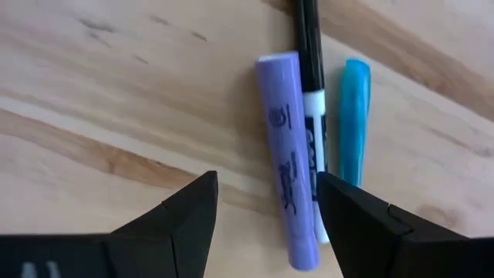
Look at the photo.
The forward offset of the teal marker seen at (356, 82) from the gripper's fingertips along the tool axis is 2 centimetres.
In gripper coordinates, the vertical delta from the gripper's pointing axis to the teal marker seen at (356, 82) is 4 centimetres up.
In the wrist camera image, pointing straight at the purple marker seen at (276, 66) requires the gripper to move up.
The lateral move that lines the hand up with the teal marker seen at (356, 82) is 4 centimetres right.
